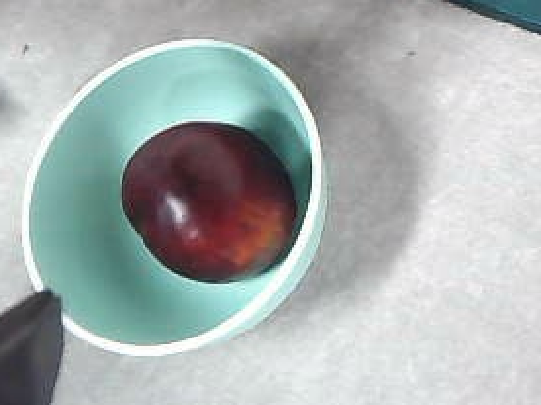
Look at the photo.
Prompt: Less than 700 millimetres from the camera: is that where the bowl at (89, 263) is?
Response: Yes

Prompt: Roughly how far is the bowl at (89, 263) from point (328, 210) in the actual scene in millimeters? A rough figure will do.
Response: 96

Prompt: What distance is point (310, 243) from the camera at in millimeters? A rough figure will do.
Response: 309

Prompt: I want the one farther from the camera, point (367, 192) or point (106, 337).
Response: point (367, 192)

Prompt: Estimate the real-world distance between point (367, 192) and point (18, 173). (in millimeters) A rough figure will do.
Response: 170

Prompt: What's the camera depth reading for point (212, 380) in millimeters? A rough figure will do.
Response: 359

